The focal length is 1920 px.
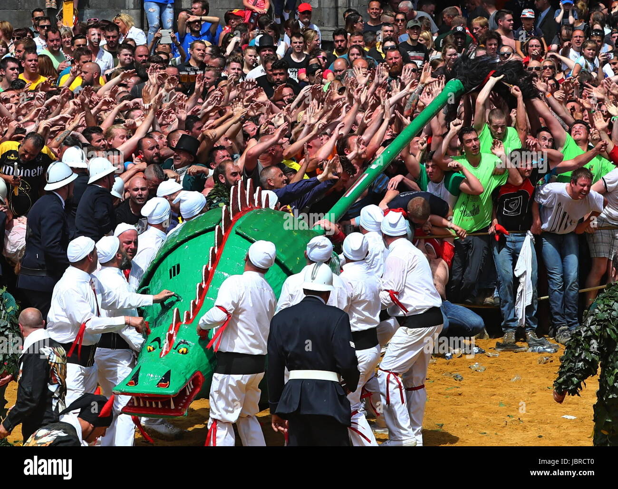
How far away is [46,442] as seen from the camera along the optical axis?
11227mm

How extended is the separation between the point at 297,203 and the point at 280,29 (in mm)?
17471

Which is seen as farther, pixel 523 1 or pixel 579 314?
pixel 523 1

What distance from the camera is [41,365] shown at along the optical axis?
12828mm

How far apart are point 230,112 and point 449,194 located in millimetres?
3824

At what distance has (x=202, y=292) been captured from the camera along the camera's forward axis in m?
14.9

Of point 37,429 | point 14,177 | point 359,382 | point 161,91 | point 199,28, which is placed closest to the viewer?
point 37,429

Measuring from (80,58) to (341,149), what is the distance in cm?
792

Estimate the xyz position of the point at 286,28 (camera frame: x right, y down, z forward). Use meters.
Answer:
(-0.40, -3.96, 35.25)

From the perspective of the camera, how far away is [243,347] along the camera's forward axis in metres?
14.3

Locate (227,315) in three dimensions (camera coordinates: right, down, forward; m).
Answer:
(-0.60, 0.52, 14.10)

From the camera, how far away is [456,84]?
71.6ft

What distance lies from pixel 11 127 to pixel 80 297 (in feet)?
24.8

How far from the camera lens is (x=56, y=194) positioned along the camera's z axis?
18953 mm

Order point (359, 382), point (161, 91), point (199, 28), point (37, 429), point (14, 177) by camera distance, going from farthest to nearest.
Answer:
1. point (199, 28)
2. point (161, 91)
3. point (14, 177)
4. point (359, 382)
5. point (37, 429)

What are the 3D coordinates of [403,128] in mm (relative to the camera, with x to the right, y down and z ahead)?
(1159, -1422, 23641)

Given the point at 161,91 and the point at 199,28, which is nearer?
the point at 161,91

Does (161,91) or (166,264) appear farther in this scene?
(161,91)

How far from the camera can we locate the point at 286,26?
116 feet

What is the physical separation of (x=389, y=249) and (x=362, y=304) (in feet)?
4.38

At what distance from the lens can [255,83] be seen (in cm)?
2787

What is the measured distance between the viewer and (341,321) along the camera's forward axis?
504 inches

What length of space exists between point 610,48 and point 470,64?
12.0 metres
